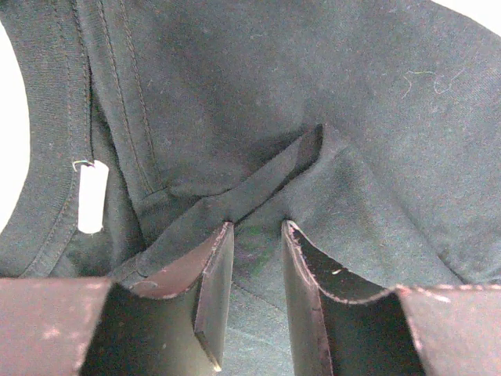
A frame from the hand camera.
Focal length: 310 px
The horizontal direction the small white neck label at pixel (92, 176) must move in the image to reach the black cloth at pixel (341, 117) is right.
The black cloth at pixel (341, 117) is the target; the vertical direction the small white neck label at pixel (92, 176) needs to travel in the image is up.
